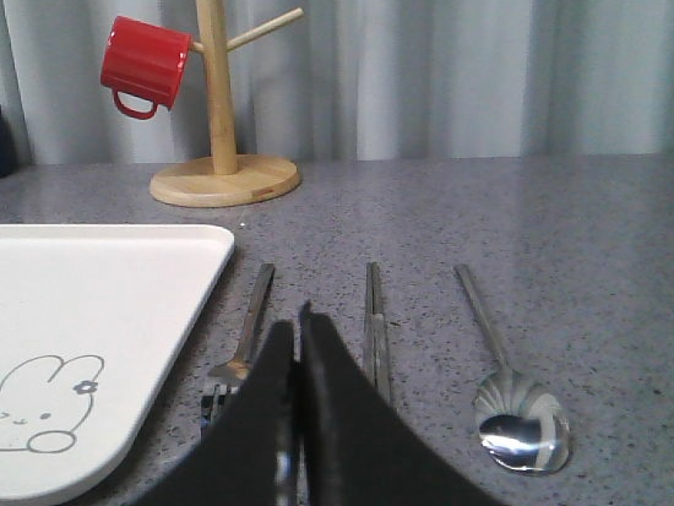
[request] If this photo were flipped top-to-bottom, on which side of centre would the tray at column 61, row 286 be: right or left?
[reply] Left
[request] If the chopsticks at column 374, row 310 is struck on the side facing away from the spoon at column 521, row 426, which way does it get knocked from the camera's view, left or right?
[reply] Right
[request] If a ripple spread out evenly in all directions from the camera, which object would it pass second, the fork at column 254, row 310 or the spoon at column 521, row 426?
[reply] The fork
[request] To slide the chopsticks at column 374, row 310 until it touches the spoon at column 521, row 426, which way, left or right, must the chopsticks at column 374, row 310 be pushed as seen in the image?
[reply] Right
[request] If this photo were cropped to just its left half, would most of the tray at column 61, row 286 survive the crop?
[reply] Yes
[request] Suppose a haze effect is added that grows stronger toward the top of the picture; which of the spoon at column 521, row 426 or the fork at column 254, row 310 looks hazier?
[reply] The fork
